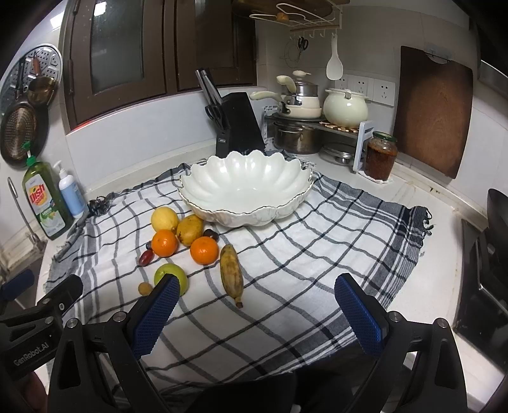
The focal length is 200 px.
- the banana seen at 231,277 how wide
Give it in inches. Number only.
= 1.1
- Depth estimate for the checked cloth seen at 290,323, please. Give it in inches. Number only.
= 9.0
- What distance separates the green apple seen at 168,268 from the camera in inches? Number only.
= 9.5
